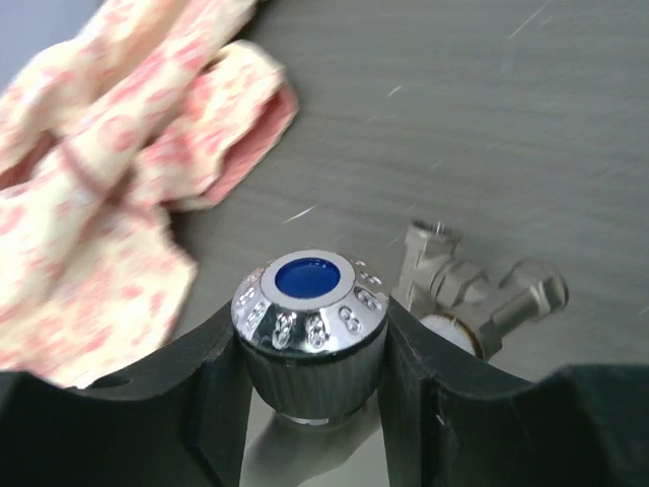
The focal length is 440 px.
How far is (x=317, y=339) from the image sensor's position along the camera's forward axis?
0.097 meters

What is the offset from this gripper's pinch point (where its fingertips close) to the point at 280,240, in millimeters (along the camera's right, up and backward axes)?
(-32, 22, -204)

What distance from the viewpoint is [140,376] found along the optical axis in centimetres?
7.7

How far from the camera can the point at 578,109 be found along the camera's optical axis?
0.922 feet

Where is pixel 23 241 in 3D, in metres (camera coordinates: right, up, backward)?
(-0.278, 0.001, -0.401)

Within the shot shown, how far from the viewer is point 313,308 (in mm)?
101

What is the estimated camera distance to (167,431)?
0.065 meters

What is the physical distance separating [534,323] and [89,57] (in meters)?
0.469

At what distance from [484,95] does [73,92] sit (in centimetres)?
39.4

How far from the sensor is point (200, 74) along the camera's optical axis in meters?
0.408

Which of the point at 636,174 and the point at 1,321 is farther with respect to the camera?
the point at 1,321

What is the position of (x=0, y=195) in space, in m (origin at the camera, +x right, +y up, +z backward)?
(-0.311, 0.046, -0.415)

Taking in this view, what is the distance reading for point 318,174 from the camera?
355 mm

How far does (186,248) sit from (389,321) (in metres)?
0.315

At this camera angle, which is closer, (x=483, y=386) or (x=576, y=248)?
(x=483, y=386)

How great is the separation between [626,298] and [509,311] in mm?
92

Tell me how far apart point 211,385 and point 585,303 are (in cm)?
23.5

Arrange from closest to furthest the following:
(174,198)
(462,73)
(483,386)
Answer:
(483,386) < (462,73) < (174,198)

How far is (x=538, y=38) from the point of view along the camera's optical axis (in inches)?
12.03

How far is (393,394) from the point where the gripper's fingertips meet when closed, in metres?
0.048

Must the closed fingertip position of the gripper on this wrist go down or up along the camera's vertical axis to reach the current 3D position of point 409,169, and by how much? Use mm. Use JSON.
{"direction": "up", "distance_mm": 73}

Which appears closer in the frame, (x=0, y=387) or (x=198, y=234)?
(x=0, y=387)

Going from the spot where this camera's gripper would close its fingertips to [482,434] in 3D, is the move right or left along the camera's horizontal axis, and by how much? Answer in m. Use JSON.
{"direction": "right", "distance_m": 0.022}

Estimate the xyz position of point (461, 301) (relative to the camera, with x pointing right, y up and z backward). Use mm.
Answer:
(66, -28, -212)

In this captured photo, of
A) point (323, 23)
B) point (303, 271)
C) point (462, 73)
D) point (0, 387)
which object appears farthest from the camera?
point (323, 23)

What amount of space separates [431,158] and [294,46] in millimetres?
184

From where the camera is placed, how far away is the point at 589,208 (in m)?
0.262
